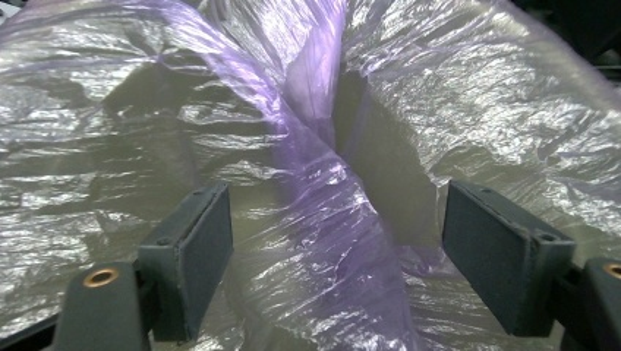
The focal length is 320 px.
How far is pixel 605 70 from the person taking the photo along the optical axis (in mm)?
1482

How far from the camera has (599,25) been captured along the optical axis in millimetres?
1289

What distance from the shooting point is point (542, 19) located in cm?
166.3

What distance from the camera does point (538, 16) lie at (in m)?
1.677
